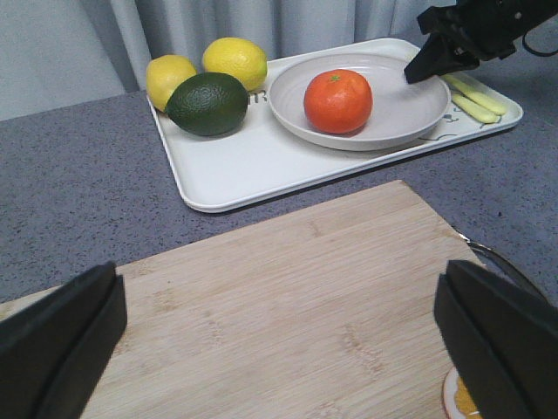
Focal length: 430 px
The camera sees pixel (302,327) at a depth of 27.1 cm.
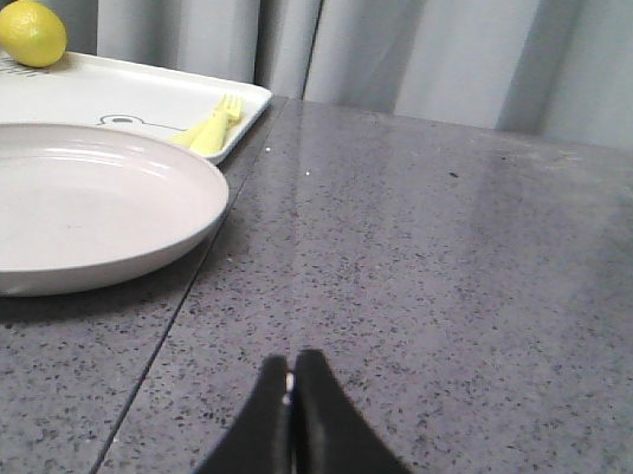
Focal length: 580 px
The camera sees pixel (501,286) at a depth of 32.9 cm.
